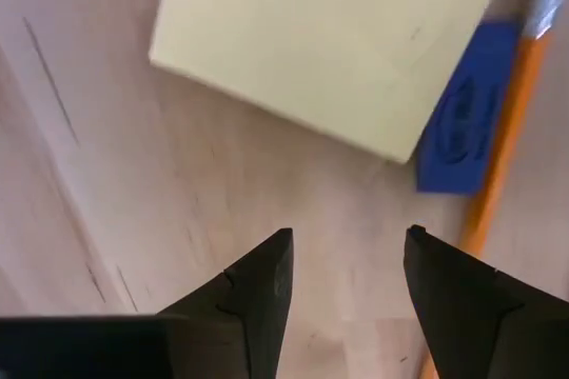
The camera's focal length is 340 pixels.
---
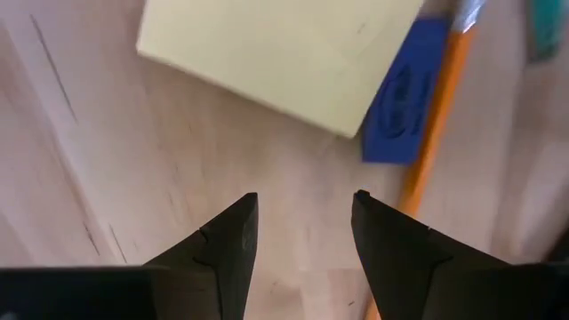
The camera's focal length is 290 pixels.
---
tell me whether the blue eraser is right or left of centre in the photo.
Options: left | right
right
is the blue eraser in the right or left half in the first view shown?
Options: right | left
right
